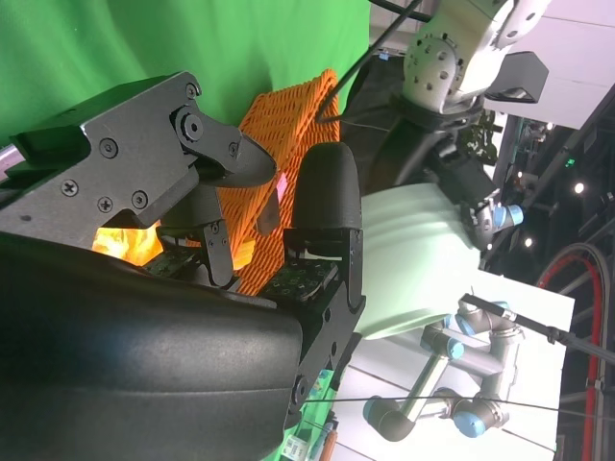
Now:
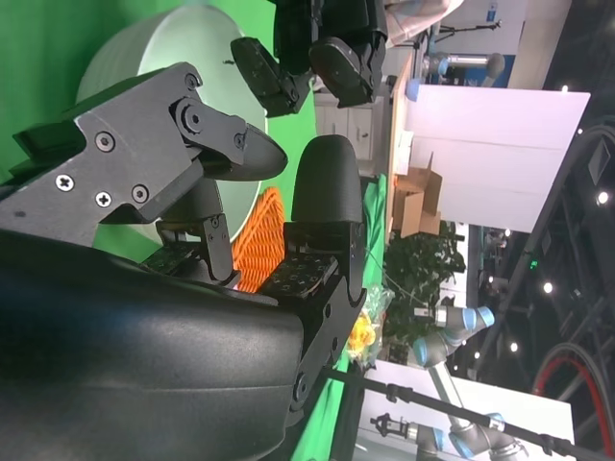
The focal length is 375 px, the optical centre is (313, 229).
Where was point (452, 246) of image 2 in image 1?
[487, 137]
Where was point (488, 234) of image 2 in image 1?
[527, 127]
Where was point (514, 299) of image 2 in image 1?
[540, 196]
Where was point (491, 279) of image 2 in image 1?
[520, 174]
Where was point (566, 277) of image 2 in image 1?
[602, 178]
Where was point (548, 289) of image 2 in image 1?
[578, 189]
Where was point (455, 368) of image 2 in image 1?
hidden
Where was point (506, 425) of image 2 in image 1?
[518, 316]
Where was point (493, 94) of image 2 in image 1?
out of view
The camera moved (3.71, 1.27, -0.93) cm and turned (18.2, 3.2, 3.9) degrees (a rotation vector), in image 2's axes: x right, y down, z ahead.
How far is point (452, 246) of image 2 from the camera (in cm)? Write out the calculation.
Same point in image 1: (487, 137)
Lens distortion: small
Without the rotation = (487, 137) rotated by (-18.2, -3.2, -3.9) degrees = (455, 248)
Parallax in x = 455 - 452 = 3 px, too small to triangulate
Estimated depth: about 391.3 cm
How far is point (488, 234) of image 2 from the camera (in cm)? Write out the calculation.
Same point in image 1: (527, 127)
Lens distortion: small
Without the rotation = (527, 127) rotated by (-18.2, -3.2, -3.9) degrees = (490, 237)
Parallax in y = 237 - 234 = 3 px, too small to triangulate
Estimated depth: about 477.4 cm
